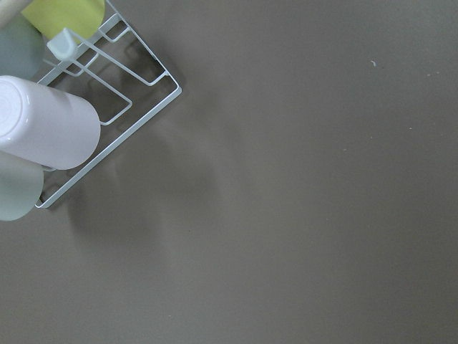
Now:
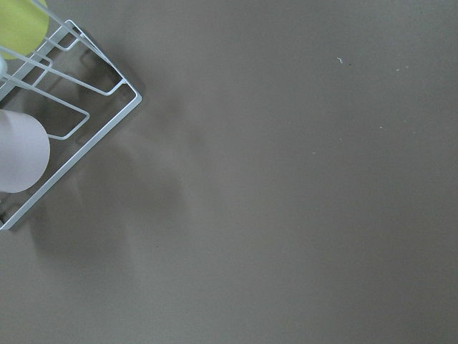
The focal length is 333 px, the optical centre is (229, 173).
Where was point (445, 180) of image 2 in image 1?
out of view
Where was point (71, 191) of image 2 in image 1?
[110, 175]
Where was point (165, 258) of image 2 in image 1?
[197, 243]
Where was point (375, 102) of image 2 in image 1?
[406, 104]
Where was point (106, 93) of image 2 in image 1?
[149, 83]
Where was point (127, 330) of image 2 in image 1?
[156, 310]
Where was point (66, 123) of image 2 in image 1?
[108, 111]
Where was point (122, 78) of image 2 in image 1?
[165, 70]
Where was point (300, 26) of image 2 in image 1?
[337, 29]
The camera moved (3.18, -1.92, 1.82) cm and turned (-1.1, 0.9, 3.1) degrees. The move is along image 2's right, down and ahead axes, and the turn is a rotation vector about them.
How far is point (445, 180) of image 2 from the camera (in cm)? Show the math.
In image 1: out of view, so can't triangulate
Depth by eye ~ 34.0 cm
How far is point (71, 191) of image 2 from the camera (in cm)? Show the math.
In image 1: (110, 175)
Lens distortion: small
With the camera's turn undone = (110, 175) rotated by (1.1, -0.9, -3.1) degrees = (104, 175)
Shift in x = 104 - 71 = 33 px
Pixels from centre = 104 - 229 = -125 px
Depth = (focal length * move right - pixels from centre * move ahead) / shift = (333 * 3.18 - (-125) * 1.82) / 33 = (1058.94 - (-227.5)) / 33 = 1286.44 / 33 = 39.0 cm
